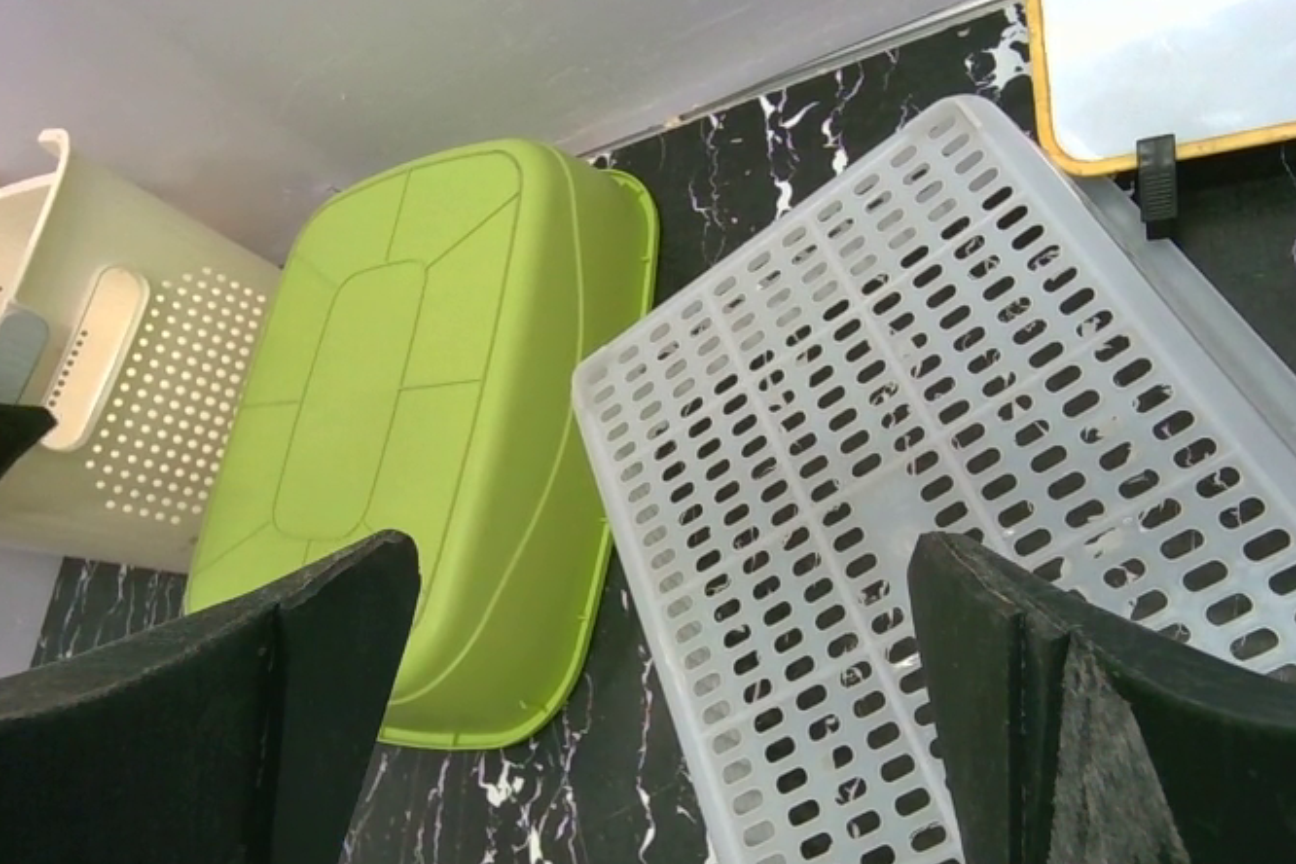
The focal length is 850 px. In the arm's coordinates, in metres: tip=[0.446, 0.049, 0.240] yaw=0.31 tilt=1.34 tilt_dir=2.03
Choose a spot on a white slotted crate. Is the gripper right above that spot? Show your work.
White slotted crate: at (927, 368)
Going straight down, the gripper lands at: (894, 655)
Error right in the image ≈ 0.022 m
Error up in the image ≈ 0.088 m
Image right, in the arm's axes = (cos(yaw), sin(yaw)) = (cos(0.31), sin(0.31)) = (0.952, 0.305)
Image up, in the arm's axes = (-sin(yaw), cos(yaw)) = (-0.305, 0.952)
Move = error right × image right + error up × image up = 0.022 × (0.952, 0.305) + 0.088 × (-0.305, 0.952) = (-0.006, 0.090) m
Goal = tip + move = (0.446, 0.049) + (-0.006, 0.090) = (0.440, 0.139) m
Length of the move = √((-0.006)² + 0.090²) = 0.090 m
Lined up (within 0.02 m)? 0.090 ≥ 0.02, so no
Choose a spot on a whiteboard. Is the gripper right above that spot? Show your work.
Whiteboard: at (1230, 61)
Going straight down, the gripper lands at: (894, 655)
Error right in the image ≈ 0.134 m
Error up in the image ≈ 0.208 m
Image right, in the arm's axes = (cos(yaw), sin(yaw)) = (cos(0.31), sin(0.31)) = (0.952, 0.305)
Image up, in the arm's axes = (-sin(yaw), cos(yaw)) = (-0.305, 0.952)
Move = error right × image right + error up × image up = 0.134 × (0.952, 0.305) + 0.208 × (-0.305, 0.952) = (0.064, 0.239) m
Goal = tip + move = (0.446, 0.049) + (0.064, 0.239) = (0.510, 0.288) m
Length of the move = √(0.064² + 0.239²) = 0.247 m
Lined up (within 0.02 m)? 0.247 ≥ 0.02, so no
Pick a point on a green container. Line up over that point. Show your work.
Green container: at (468, 275)
Going straight down, the gripper lands at: (894, 655)
Error right in the image ≈ -0.214 m
Error up in the image ≈ 0.222 m
Image right, in the arm's axes = (cos(yaw), sin(yaw)) = (cos(0.31), sin(0.31)) = (0.952, 0.305)
Image up, in the arm's axes = (-sin(yaw), cos(yaw)) = (-0.305, 0.952)
Move = error right × image right + error up × image up = -0.214 × (0.952, 0.305) + 0.222 × (-0.305, 0.952) = (-0.271, 0.146) m
Goal = tip + move = (0.446, 0.049) + (-0.271, 0.146) = (0.175, 0.195) m
Length of the move = √((-0.271)² + 0.146²) = 0.308 m
Lined up before moving (within 0.02 m)? 0.308 ≥ 0.02, so no
